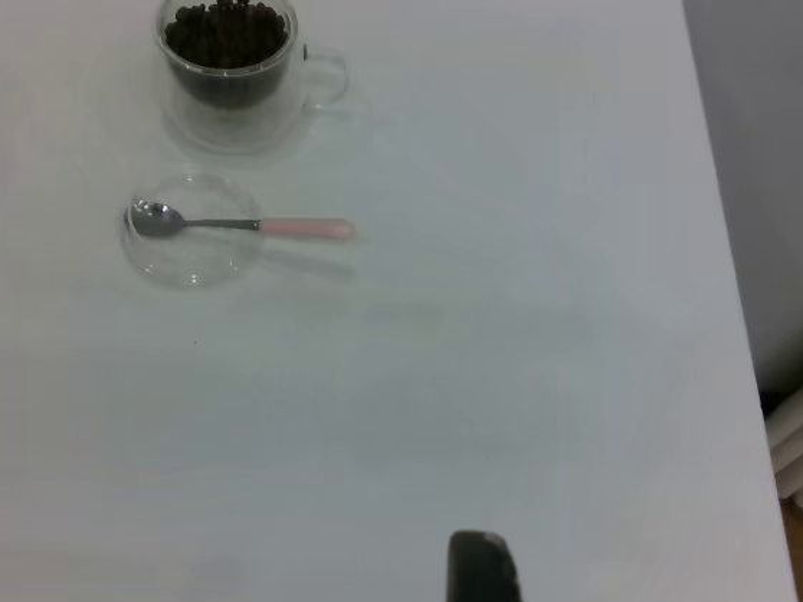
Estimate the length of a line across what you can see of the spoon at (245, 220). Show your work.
Real span ≈ 13.5 cm
Endpoints: (132, 218), (348, 222)
Span in pixels = sqrt((348 - 132)^2 + (222 - 218)^2) = 216 px
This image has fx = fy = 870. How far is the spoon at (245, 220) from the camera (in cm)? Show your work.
Distance from the camera = focal length * real span / span in pixels = 870 * 13.5 / 216 = 54.4 cm
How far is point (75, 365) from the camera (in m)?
0.500
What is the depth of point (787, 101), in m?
0.829
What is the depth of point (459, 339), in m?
0.527
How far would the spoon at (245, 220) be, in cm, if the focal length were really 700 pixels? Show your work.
Distance from the camera = focal length * real span / span in pixels = 700 * 13.5 / 216 = 43.8 cm
